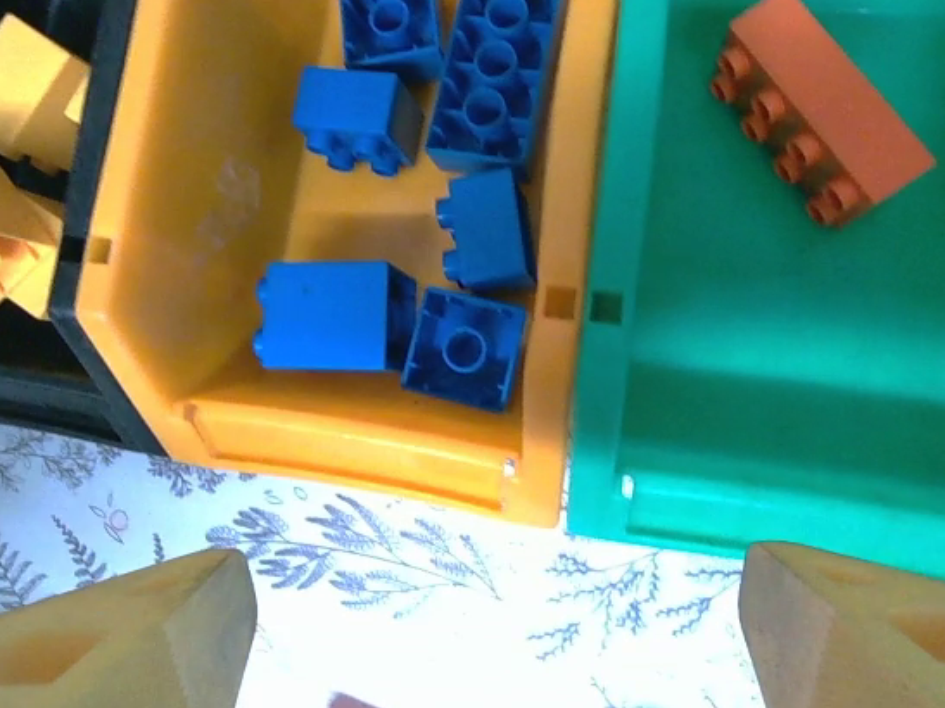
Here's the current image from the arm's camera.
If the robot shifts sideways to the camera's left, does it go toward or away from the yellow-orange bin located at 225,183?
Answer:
toward
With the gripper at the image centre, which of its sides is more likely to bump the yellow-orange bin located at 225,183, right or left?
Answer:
left
